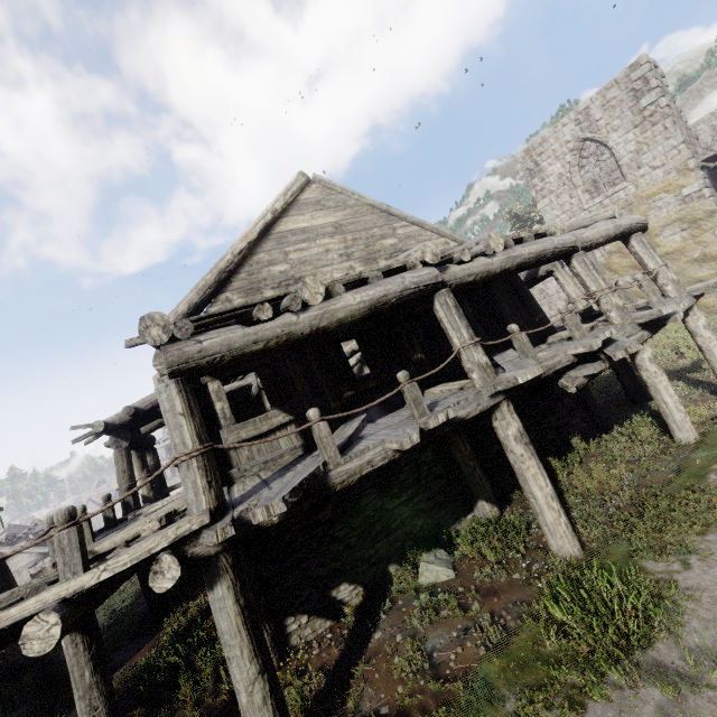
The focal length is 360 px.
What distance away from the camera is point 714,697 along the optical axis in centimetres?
297

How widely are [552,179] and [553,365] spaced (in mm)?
16746

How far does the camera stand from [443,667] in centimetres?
454

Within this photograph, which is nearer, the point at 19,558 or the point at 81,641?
the point at 81,641

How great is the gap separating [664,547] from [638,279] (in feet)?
20.6

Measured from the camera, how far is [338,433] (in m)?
6.23

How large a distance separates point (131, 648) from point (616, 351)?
39.7 feet

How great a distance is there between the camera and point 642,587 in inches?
153

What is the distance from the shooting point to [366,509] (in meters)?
6.85

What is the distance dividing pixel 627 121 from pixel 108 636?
86.4 ft

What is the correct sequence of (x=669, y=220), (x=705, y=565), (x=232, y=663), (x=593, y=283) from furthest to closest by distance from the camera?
(x=669, y=220)
(x=593, y=283)
(x=705, y=565)
(x=232, y=663)

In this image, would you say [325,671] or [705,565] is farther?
[325,671]

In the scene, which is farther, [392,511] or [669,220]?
[669,220]

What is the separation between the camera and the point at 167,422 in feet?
14.5

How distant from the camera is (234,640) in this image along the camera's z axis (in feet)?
12.6

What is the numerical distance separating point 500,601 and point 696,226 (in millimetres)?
18097

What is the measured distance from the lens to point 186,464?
4246 mm

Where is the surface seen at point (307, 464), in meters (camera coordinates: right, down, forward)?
(-0.69, 1.44, 4.86)

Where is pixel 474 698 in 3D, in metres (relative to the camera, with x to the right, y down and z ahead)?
(1.24, 3.64, 3.83)

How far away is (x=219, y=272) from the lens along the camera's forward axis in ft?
24.6

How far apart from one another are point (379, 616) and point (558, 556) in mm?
3008

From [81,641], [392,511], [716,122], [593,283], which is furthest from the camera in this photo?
[716,122]

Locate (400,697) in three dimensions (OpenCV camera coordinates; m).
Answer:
(0.51, 4.10, 4.34)
